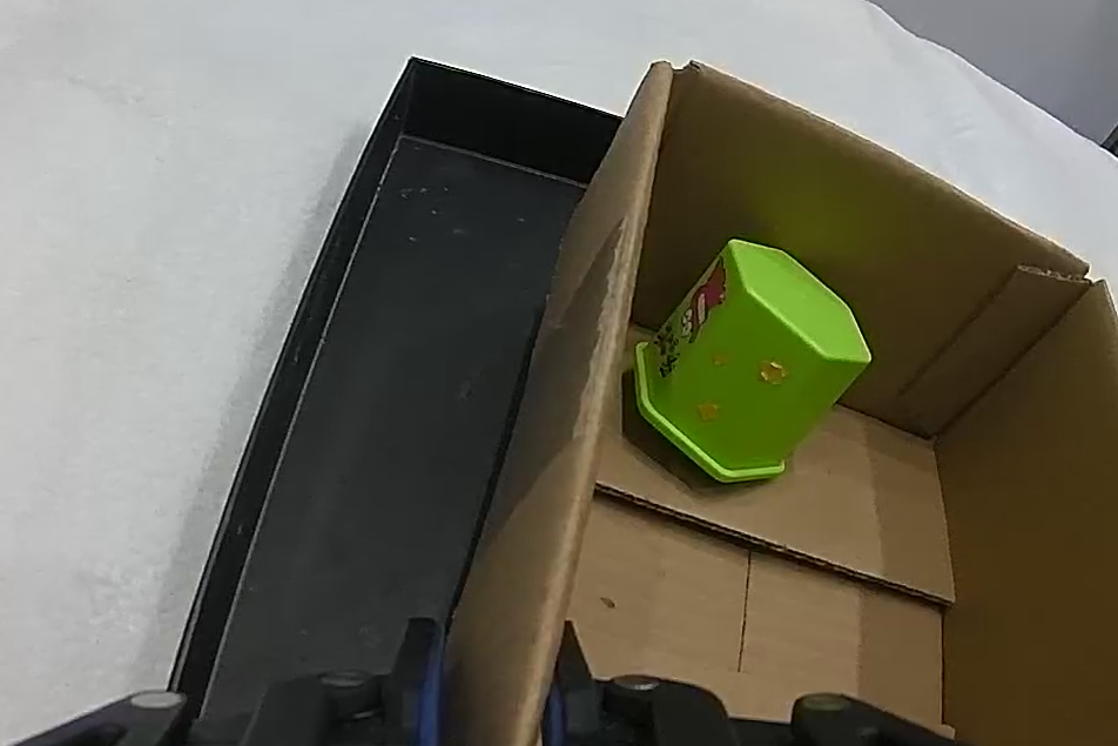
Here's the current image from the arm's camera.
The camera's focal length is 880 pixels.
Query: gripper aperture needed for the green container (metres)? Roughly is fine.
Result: 0.06 meters or so.
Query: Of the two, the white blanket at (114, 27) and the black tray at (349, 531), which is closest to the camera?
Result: The black tray is nearer.
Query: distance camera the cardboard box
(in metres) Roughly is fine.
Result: Around 0.25 meters.
